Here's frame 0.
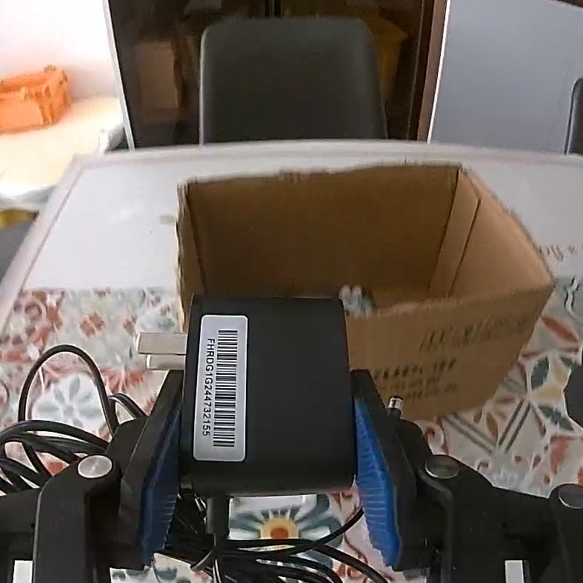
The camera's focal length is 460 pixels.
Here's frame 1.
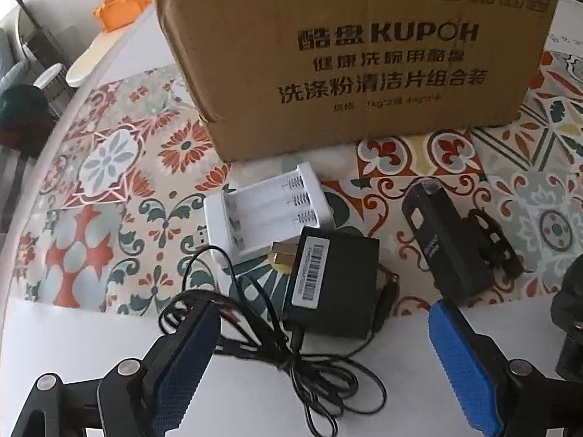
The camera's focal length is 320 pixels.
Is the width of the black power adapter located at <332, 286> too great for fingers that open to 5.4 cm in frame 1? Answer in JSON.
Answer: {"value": false}
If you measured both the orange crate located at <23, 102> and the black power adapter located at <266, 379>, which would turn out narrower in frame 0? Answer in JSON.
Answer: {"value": "black power adapter"}
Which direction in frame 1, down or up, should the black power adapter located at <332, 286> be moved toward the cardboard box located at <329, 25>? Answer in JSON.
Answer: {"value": "up"}
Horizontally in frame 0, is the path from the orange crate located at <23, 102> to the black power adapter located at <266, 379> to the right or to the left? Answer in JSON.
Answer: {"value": "right"}
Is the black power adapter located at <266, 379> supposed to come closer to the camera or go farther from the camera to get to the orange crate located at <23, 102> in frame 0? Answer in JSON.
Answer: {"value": "farther"}
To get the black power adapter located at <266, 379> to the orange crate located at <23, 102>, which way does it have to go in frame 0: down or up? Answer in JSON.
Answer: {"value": "up"}
